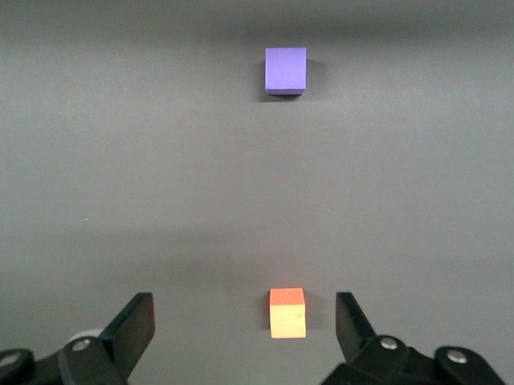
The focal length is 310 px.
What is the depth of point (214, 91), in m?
0.54
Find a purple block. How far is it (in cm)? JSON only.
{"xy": [286, 63], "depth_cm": 46.6}
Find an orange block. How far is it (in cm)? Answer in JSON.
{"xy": [286, 301], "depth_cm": 54.5}
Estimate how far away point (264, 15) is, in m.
0.51
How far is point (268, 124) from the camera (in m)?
0.54
